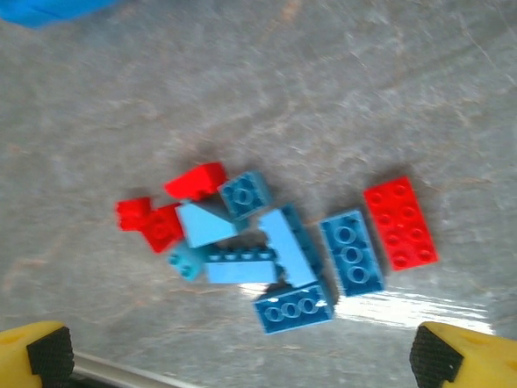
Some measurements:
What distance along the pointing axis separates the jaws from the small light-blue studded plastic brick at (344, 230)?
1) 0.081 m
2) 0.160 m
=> 2) 0.160 m
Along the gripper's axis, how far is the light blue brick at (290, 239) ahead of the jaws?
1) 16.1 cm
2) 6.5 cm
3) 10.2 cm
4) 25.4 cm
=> 1) 16.1 cm
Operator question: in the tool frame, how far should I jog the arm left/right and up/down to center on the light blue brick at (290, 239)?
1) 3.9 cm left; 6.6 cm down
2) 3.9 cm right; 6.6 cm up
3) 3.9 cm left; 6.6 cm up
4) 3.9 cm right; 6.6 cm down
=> 4) 3.9 cm right; 6.6 cm down
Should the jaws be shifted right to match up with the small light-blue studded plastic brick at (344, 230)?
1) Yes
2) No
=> 1) Yes
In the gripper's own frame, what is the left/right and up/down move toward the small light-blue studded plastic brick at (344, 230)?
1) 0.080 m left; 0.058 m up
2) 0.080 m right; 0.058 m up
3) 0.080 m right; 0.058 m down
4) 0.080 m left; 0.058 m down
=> 3) 0.080 m right; 0.058 m down
